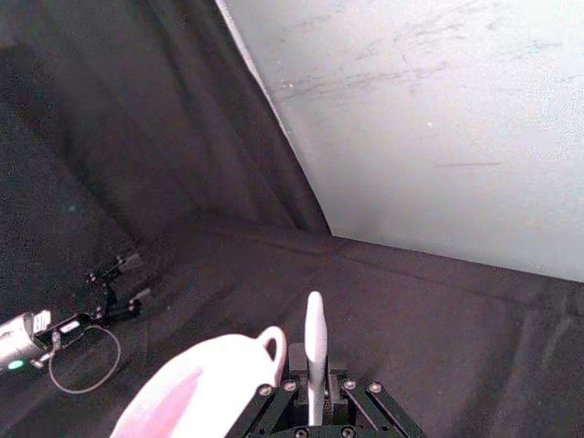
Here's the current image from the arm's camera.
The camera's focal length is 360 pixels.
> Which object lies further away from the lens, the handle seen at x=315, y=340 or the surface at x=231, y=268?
Of the pair the handle seen at x=315, y=340 and the surface at x=231, y=268, the one farther out is the surface at x=231, y=268.
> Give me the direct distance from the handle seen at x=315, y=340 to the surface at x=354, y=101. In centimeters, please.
A string stretched from the handle seen at x=315, y=340 to the surface at x=354, y=101 would measure 68.1cm.
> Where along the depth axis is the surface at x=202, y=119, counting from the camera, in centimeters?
The surface at x=202, y=119 lies at roughly 88.9cm from the camera.
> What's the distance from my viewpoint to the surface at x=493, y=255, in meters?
In camera coordinates, the surface at x=493, y=255 has a depth of 0.760m.
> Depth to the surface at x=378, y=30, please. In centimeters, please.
The estimated depth of the surface at x=378, y=30 from the camera is 61.7cm.
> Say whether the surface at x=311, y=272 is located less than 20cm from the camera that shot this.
no
